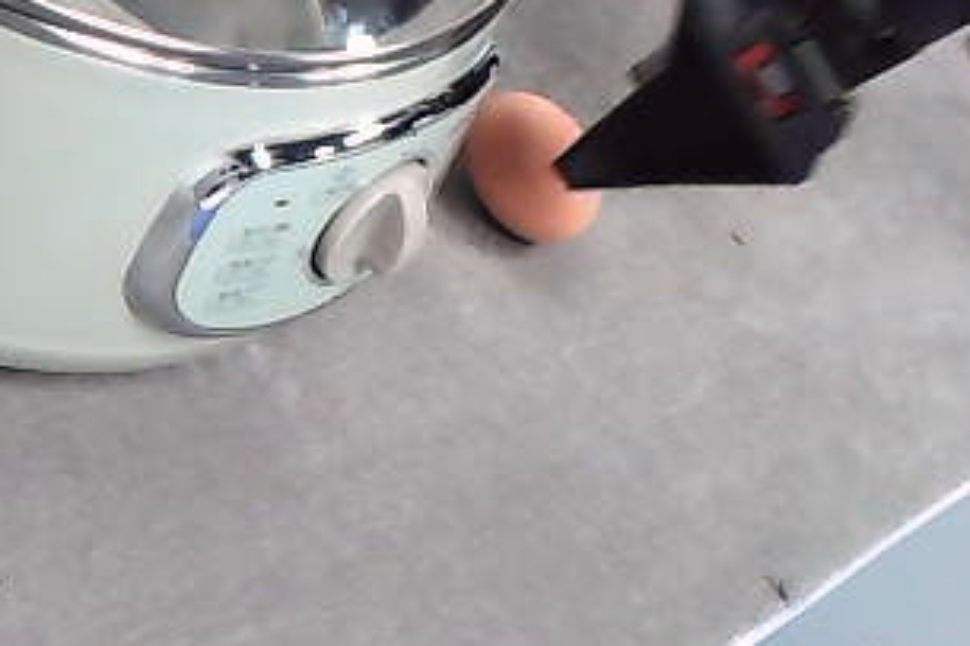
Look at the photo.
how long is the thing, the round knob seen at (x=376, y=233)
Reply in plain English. That's around 0.037 m.
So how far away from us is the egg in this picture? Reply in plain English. Approximately 0.505 m.
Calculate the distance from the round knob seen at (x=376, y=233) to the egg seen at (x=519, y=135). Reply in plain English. The distance is about 0.151 m.
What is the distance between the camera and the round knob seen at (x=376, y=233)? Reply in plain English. Its depth is about 0.374 m.
